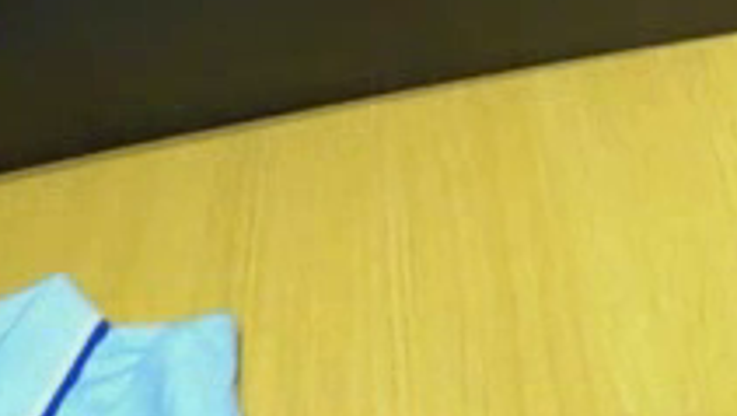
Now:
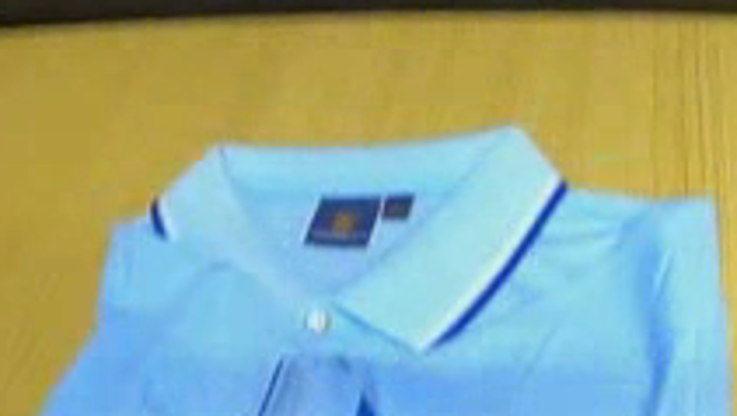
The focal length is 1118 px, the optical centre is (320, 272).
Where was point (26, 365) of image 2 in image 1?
out of view
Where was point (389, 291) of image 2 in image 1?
out of view
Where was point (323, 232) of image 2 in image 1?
out of view
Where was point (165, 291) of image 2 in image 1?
out of view
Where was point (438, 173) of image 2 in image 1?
out of view
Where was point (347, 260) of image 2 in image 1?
out of view
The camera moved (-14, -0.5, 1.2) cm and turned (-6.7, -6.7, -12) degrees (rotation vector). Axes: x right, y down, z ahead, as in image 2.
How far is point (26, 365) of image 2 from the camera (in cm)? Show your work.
Match in image 1: out of view, so can't triangulate
Estimated depth ≈ 45.2 cm
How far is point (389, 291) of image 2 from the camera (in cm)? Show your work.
Match in image 1: out of view, so can't triangulate
Estimated depth ≈ 43.6 cm
